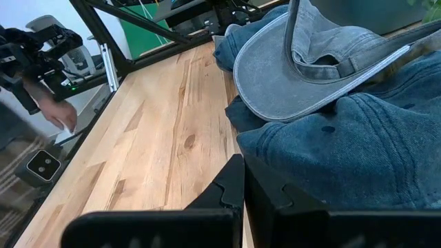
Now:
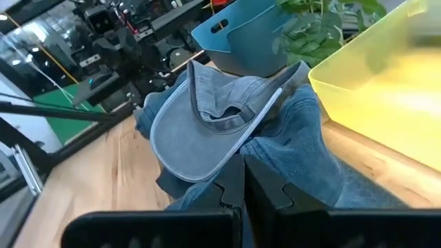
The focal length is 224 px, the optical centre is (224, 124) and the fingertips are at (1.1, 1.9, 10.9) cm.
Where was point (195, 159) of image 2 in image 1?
[275, 98]
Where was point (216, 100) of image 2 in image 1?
[311, 45]
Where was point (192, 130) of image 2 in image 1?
[277, 69]
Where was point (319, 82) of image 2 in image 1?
out of view
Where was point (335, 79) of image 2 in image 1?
out of view
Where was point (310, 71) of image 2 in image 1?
out of view
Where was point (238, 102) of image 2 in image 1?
[338, 52]
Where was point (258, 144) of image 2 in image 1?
[370, 98]
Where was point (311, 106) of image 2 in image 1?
out of view
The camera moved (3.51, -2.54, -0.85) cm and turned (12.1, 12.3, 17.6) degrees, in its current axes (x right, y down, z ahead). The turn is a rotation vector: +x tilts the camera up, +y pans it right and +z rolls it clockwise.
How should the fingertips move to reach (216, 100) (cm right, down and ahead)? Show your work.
In image 1: (311, 45)
Lens distortion: small
Corrected for the turn = (311, 45) rotated by (-12.1, -12.3, -17.6) degrees = (239, 84)
Disparity in x = 239 - 216 = 23 px
Pixels from centre = 239 - 224 = 15 px
Depth = (focal length * move right - pixels from centre * move ahead) / disparity = (224 * 3.51 - 15 * (-0.85)) / 23 = (786.24 - (-12.75)) / 23 = 798.99 / 23 = 34.7 cm
Right of the camera = (x - centre x) * depth / focal length = (216 - 224) * 34.7 / 224 = -1.2 cm
Down from the camera = (y - centre y) * depth / focal length = (100 - 124) * 34.7 / 224 = -3.7 cm
Offset = (right, down, depth) - fingertips = (-1.2, -3.7, 34.7) - (1.1, 1.9, 10.9) = (-2.3, -5.6, 23.8) cm
Between the fingers? no
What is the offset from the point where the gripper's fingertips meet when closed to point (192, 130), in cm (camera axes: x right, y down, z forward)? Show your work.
In image 1: (277, 69)
Lens distortion: small
Corrected for the turn = (277, 69) rotated by (-12.1, -12.3, -17.6) degrees = (217, 112)
Disparity in x = 217 - 192 = 25 px
Pixels from centre = 217 - 224 = -7 px
Depth = (focal length * move right - pixels from centre * move ahead) / disparity = (224 * 3.51 - (-7) * (-0.85)) / 25 = (786.24 - 5.95) / 25 = 780.29 / 25 = 31.2 cm
Right of the camera = (x - centre x) * depth / focal length = (192 - 224) * 31.2 / 224 = -4.5 cm
Down from the camera = (y - centre y) * depth / focal length = (130 - 124) * 31.2 / 224 = 0.8 cm
Offset = (right, down, depth) - fingertips = (-4.5, 0.8, 31.2) - (1.1, 1.9, 10.9) = (-5.6, -1.1, 20.3) cm
Between the fingers? no
